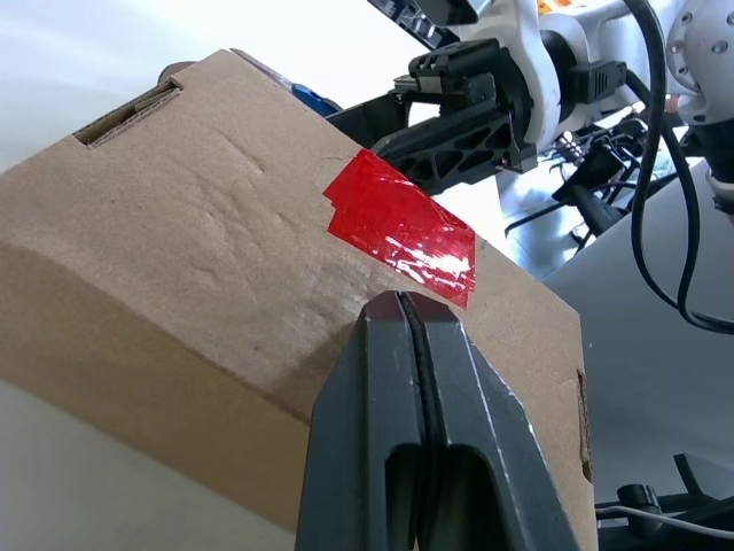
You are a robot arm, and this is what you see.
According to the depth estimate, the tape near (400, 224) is five inches from the camera.
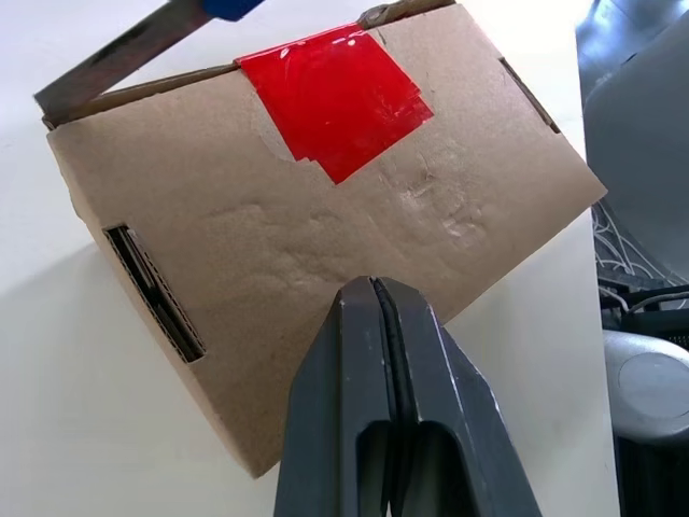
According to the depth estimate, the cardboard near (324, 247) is four inches from the camera.
